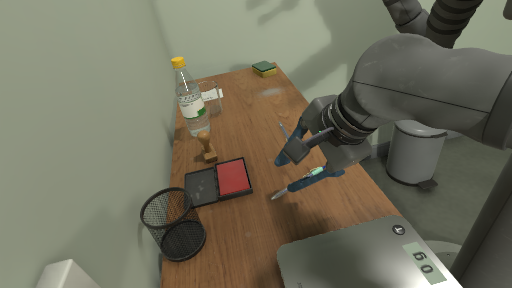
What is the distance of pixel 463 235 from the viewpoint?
123.6 cm

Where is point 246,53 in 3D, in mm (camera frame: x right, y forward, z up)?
(-43, 1210, 410)

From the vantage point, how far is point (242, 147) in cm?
68.7

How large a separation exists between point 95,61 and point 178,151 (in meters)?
0.330

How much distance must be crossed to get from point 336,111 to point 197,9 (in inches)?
37.86

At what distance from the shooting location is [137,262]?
1.325 ft

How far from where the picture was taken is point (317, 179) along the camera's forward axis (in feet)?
1.357

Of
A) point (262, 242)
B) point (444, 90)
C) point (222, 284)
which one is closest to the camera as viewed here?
point (444, 90)

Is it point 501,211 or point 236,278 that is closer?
point 236,278

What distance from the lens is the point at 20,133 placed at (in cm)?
24.1

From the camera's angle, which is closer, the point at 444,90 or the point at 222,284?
the point at 444,90

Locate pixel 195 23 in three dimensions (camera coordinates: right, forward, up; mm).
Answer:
(-249, 1101, 497)

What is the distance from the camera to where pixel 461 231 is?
1.253 meters

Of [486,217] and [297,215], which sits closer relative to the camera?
[297,215]

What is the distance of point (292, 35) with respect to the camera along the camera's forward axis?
120.6 cm

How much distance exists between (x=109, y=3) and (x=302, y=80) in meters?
0.951

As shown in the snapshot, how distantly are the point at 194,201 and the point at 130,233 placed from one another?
0.538 feet

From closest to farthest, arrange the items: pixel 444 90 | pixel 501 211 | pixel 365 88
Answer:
1. pixel 444 90
2. pixel 365 88
3. pixel 501 211

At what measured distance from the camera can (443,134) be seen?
1283 mm

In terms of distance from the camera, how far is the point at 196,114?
0.715 metres

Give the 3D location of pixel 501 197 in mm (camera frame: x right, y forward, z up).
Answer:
(592, 644, -129)

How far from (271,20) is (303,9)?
5.76 inches

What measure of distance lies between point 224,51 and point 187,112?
0.581m
